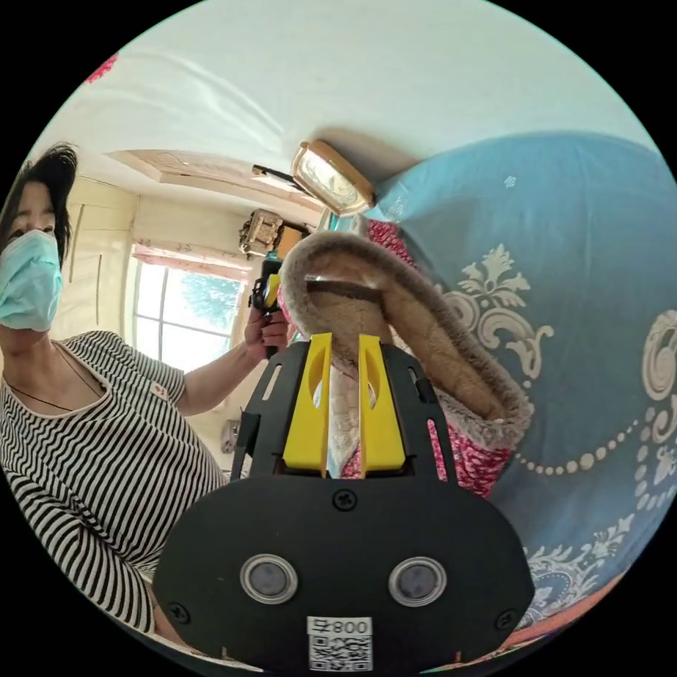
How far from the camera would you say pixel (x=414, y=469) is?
The depth is 55 mm.

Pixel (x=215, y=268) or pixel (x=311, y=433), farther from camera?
Pixel (x=215, y=268) is deeper.

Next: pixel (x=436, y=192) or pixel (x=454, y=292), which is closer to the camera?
Pretty sure it's pixel (x=454, y=292).

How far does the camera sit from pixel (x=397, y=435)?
The depth is 66 mm.

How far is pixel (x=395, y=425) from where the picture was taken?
The camera is 69 mm from pixel (x=395, y=425).

